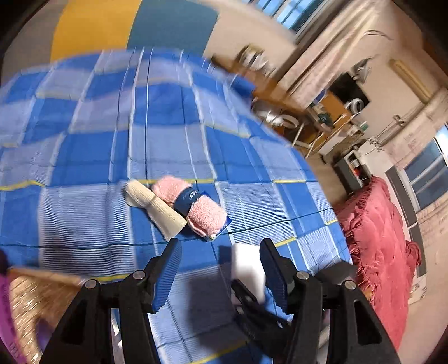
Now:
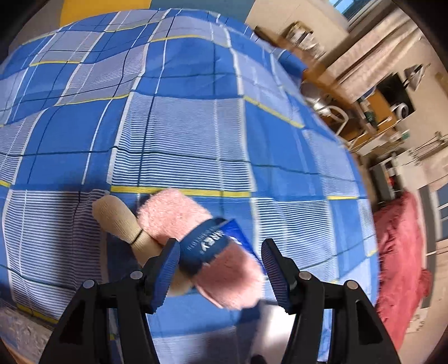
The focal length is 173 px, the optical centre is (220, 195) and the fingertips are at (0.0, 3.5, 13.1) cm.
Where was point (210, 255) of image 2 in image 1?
[194, 199]
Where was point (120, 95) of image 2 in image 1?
[121, 126]
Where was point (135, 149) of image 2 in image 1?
[141, 159]
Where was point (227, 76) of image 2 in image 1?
[191, 110]
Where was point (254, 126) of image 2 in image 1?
[212, 140]
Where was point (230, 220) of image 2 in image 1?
[204, 192]
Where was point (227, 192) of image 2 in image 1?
[199, 180]
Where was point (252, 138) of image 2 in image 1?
[211, 147]
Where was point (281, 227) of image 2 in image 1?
[239, 199]
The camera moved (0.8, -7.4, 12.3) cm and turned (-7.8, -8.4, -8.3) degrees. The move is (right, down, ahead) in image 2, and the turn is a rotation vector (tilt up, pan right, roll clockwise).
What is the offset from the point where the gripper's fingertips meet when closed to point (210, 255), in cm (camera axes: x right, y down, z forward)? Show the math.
Same point in image 1: (194, 199)
Lens distortion: small
With the camera's turn undone = (194, 199) rotated by (7.8, 8.4, 8.3) degrees = (221, 174)
Shift in y = 174 - 255 = -81 px
Pixels from centre = 174 - 195 = -21 px
Depth = (focal length · move down - pixels from centre · move ahead) / shift = (173 · (-7.4) - (-21) · 12.3) / (-81) = (-1280.2 - (-258.3)) / (-81) = -1021.9 / (-81) = 12.6 cm
Right of the camera = (x - centre x) · depth / focal length = (210 - 220) · 12.6 / 173 = -0.7 cm
Down from the camera = (y - centre y) · depth / focal length = (255 - 195) · 12.6 / 173 = 4.4 cm
Offset = (right, down, depth) - fingertips = (-0.7, 4.4, 12.6) - (0.0, 3.5, 13.1) = (-0.7, 0.9, -0.5) cm
Would closing now pinch that exact spot? yes
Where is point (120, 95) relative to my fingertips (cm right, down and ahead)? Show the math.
Same point in image 1: (121, 126)
Lens distortion: too large to triangulate
Estimated depth ≈ 19.8 cm
Right of the camera ≈ -15.3 cm
Down from the camera ≈ -15.3 cm
Offset = (right, down, depth) - fingertips = (-15.3, -15.3, 19.8) - (0.0, 3.5, 13.1) = (-15.3, -18.8, 6.7) cm
Would closing now pinch that exact spot? no
